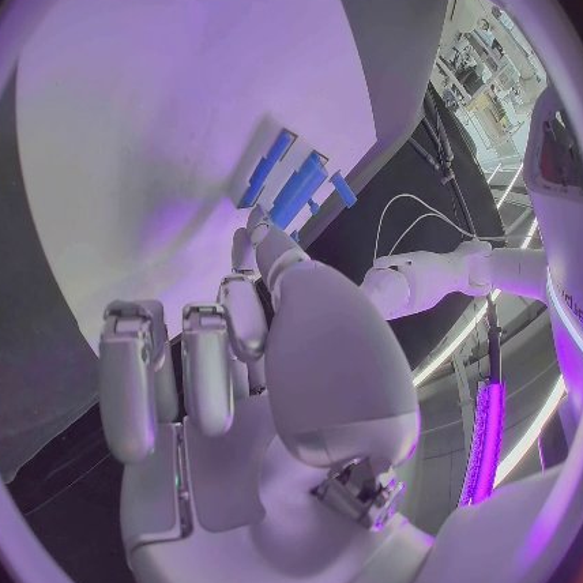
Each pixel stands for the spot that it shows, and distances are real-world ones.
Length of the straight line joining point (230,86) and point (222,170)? approx. 4.5 cm
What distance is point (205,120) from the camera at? approx. 6.2 cm
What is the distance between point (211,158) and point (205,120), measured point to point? approx. 2.2 cm
